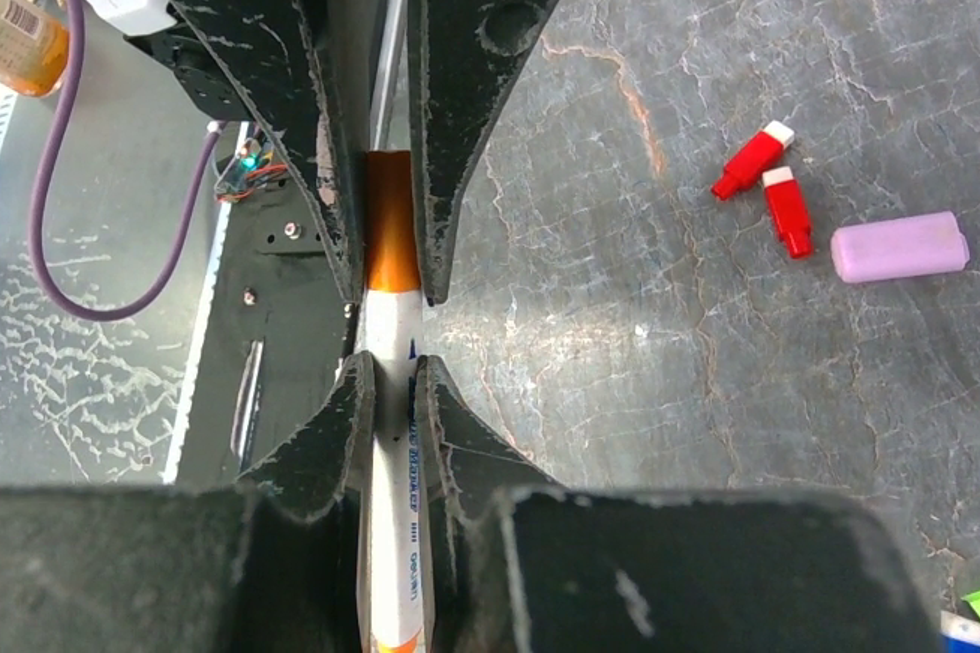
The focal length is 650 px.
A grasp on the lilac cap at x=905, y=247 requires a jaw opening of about two centimetres.
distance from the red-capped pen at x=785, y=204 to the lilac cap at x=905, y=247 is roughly five centimetres
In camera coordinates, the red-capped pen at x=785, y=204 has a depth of twenty-eight centimetres.
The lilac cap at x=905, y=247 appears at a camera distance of twenty-five centimetres.
